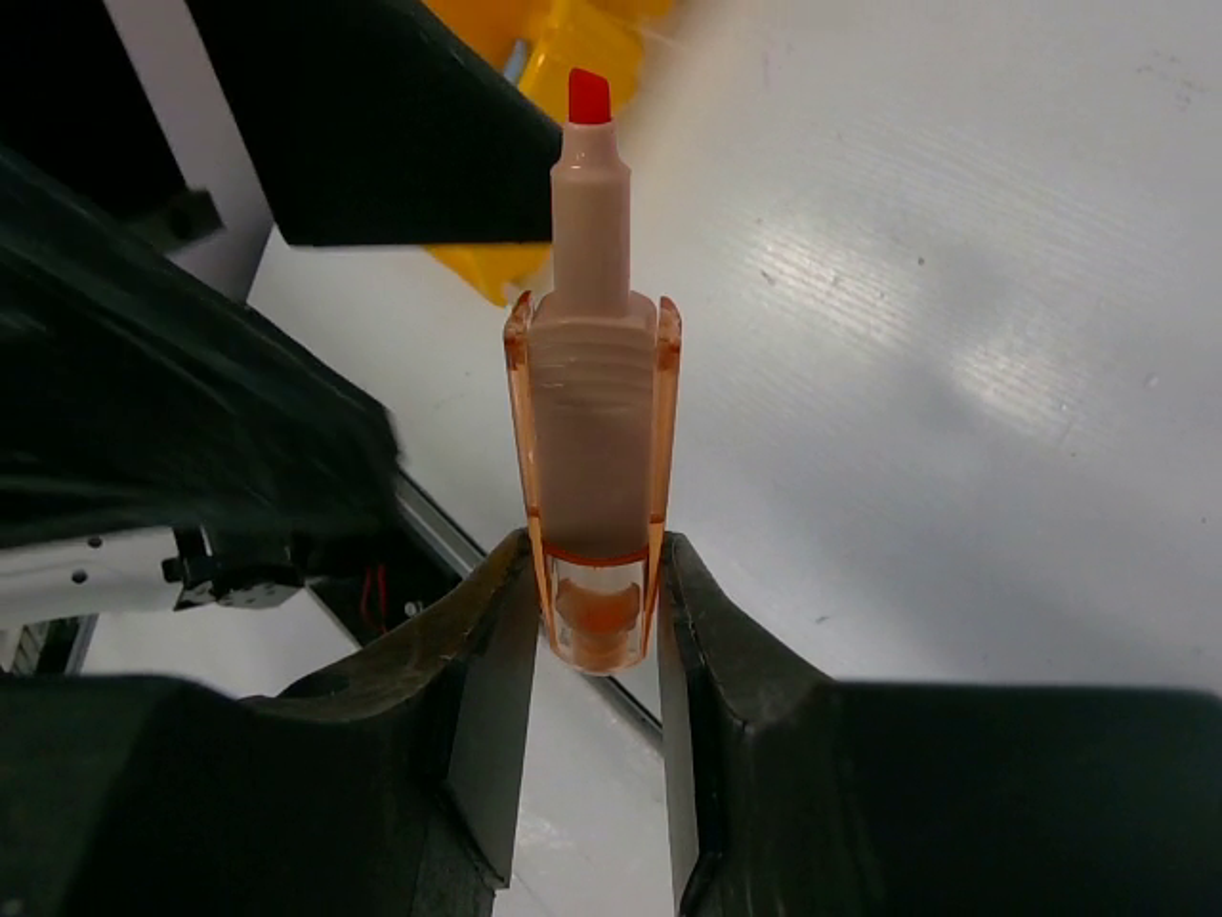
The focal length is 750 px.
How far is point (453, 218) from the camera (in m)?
0.142
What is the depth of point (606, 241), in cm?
10.1
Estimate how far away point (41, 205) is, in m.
0.069
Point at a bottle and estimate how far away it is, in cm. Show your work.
Position in the image: (592, 354)
Edges: (508, 366), (675, 377)
Size in the image = √((675 − 508)² + (377 − 366)²) = 167 px
Physical size ≈ 2.5 cm
Distance = focal length × physical size ÷ size in the image = 750 × 2.5 ÷ 167 = 11.2 cm
